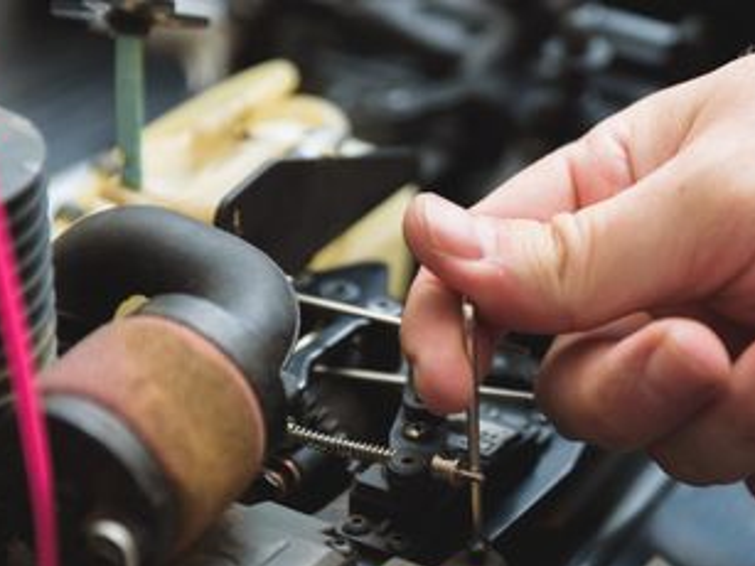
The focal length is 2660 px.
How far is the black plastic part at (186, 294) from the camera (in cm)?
48.0
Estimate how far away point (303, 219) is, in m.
0.57
